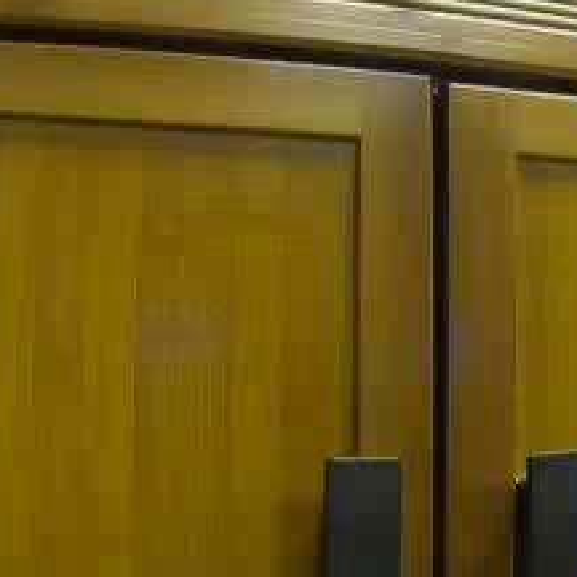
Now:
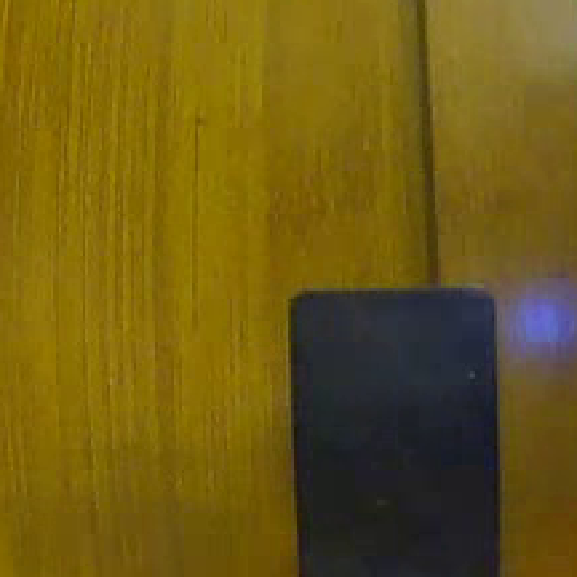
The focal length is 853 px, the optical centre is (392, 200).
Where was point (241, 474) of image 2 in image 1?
[259, 521]
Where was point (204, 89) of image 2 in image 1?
[249, 345]
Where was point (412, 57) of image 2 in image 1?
[348, 338]
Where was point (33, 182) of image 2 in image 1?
[156, 383]
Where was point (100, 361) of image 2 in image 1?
[191, 471]
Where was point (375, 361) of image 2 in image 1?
[356, 482]
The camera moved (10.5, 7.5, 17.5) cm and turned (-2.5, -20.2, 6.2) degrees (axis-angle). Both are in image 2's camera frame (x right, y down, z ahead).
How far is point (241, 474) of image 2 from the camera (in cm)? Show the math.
In image 1: (259, 521)
Lens distortion: too large to triangulate
Depth by eye ≈ 15.0 cm
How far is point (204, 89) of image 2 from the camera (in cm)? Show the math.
In image 1: (249, 345)
Lens distortion: too large to triangulate
Depth by eye ≈ 16.1 cm
